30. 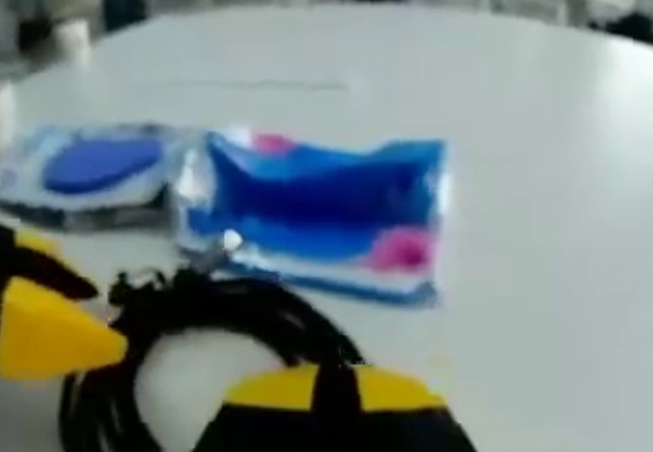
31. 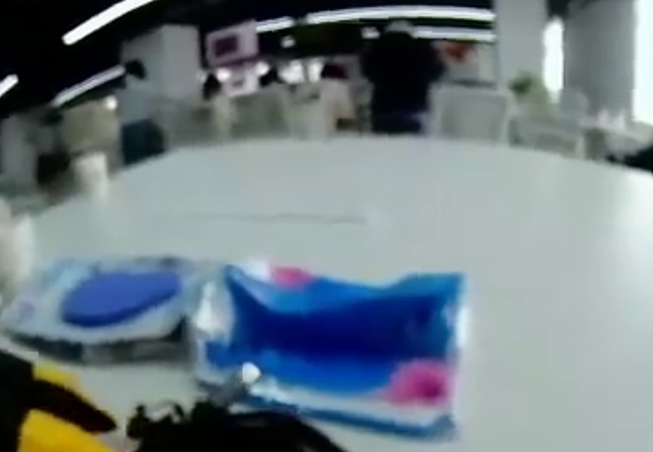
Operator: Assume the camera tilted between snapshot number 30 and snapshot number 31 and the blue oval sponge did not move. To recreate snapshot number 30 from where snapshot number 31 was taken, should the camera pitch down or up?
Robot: down
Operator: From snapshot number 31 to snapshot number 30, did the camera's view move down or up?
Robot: down
